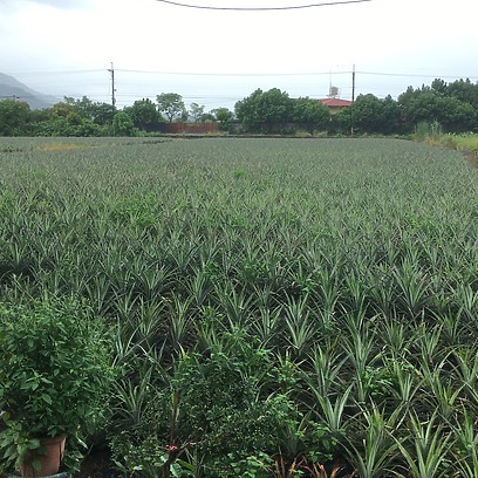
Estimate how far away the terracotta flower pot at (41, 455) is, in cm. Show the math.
Endpoints: (20, 464), (61, 463)
True size ≈ 21.7 cm
Size in the image = √((61 − 20)² + (464 − 463)²) = 41 px
Focal length ≈ 560 px
Distance = focal length × true size ÷ size in the image = 560 × 21.7 ÷ 41 = 296.4 cm
